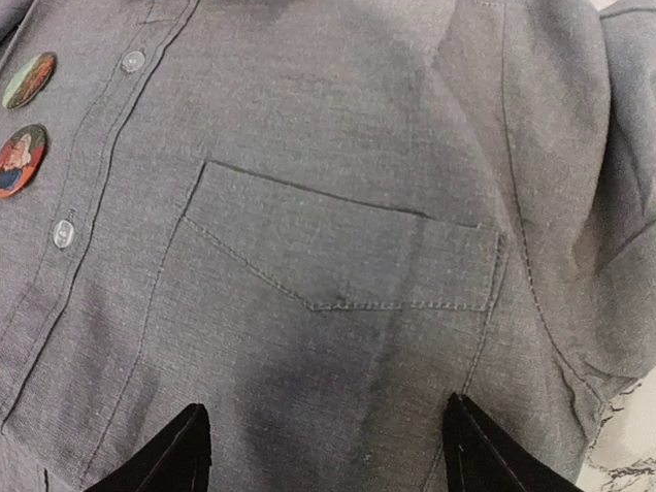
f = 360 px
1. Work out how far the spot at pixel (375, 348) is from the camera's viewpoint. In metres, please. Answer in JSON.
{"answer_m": 0.107}
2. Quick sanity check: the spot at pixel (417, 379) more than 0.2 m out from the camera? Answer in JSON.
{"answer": false}
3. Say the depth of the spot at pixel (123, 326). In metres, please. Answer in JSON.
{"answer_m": 0.113}
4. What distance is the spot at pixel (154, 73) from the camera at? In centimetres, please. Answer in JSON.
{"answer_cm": 13.6}
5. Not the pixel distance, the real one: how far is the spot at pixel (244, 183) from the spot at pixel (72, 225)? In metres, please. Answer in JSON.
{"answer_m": 0.080}
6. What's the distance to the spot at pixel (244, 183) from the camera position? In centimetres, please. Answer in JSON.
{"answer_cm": 12.1}
